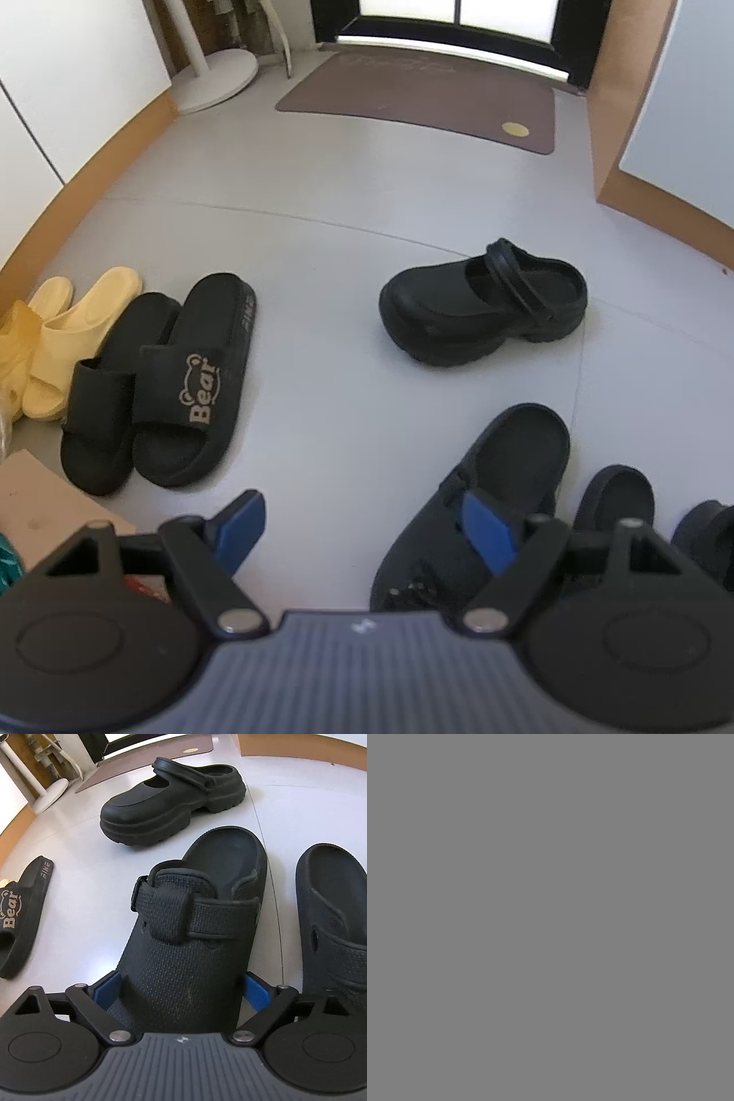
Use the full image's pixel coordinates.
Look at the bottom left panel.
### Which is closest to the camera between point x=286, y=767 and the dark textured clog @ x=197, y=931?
the dark textured clog @ x=197, y=931

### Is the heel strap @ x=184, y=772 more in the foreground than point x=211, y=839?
no

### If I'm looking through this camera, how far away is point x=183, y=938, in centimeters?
roughly 12.1 cm

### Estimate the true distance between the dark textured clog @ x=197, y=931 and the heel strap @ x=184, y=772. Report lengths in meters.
roughly 0.264 m

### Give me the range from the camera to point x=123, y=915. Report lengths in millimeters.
roughly 260 mm

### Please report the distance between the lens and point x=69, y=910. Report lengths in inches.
roughly 11.7 in

